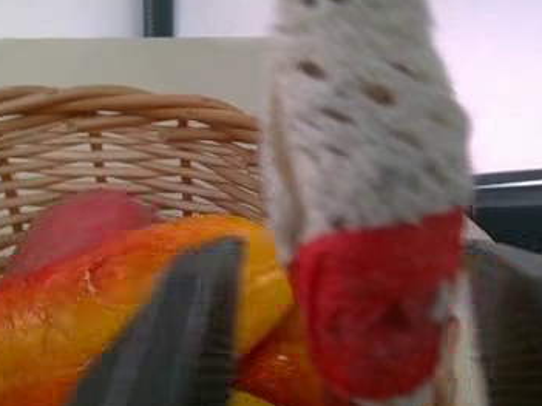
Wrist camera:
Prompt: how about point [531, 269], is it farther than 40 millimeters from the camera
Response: yes

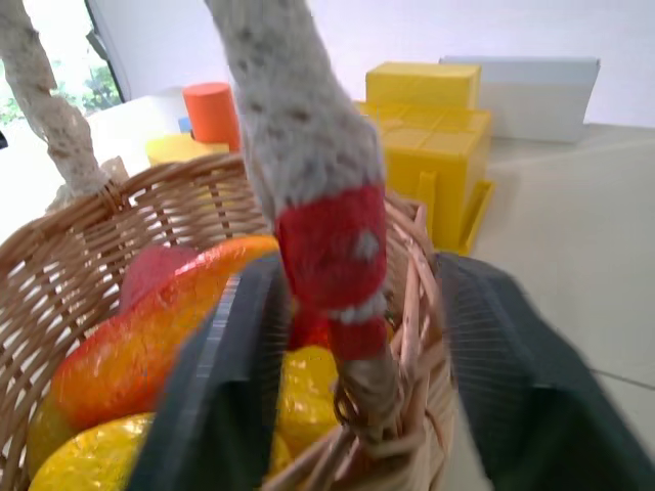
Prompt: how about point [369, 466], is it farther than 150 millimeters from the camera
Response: no

